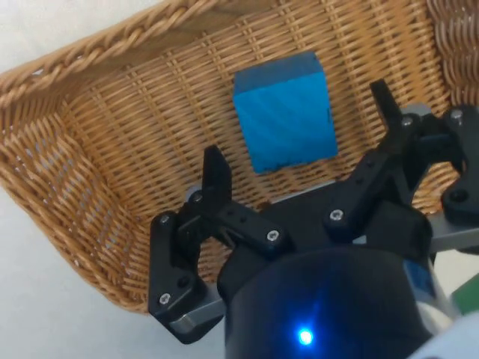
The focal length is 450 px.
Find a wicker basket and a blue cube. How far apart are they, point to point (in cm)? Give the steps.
Wicker basket: at (90, 149), depth ≈ 32.1 cm
Blue cube: at (286, 110), depth ≈ 24.8 cm
Difference in the image plane ≈ 13.1 cm
Depth difference = 32.1 − 24.8 = 7.3 cm
Straight-line distance = √(difference in the image plane² + depth difference²) = √(13.1² + 7.3²) = 15.0 cm
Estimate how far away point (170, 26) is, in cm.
22.8
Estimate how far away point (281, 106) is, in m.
0.247
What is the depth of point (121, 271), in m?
0.335
